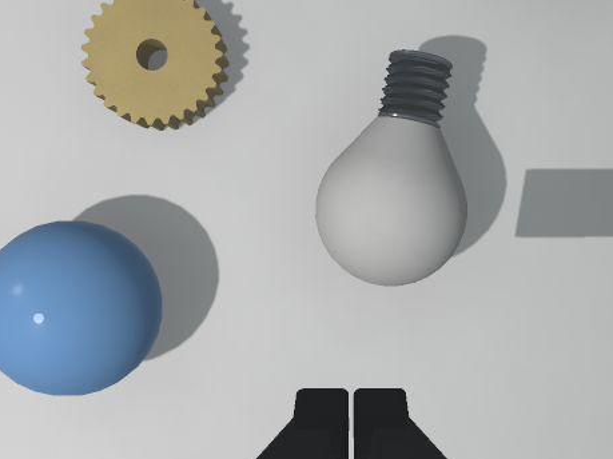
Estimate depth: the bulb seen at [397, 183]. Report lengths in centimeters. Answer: about 27.5 centimetres
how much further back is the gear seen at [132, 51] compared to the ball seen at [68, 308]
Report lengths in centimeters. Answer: about 4.5 centimetres
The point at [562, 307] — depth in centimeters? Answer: about 32.9 centimetres
